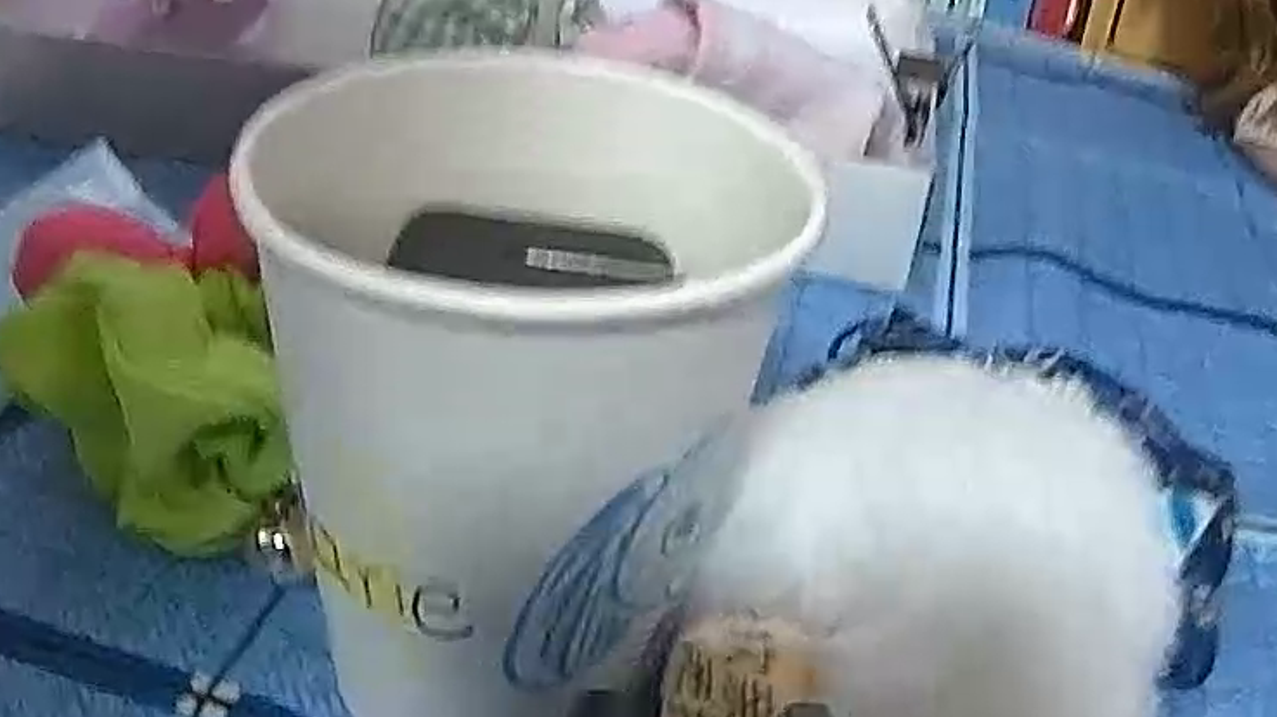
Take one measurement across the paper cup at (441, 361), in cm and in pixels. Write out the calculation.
Physical span ≈ 8.7 cm
Edge pixels: (318, 583), (607, 66)
Span in pixels = sqrt((607 - 318)^2 + (583 - 66)^2) = 592 px
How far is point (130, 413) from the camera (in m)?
0.179
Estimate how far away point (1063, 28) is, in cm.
58.2
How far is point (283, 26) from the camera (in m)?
0.364
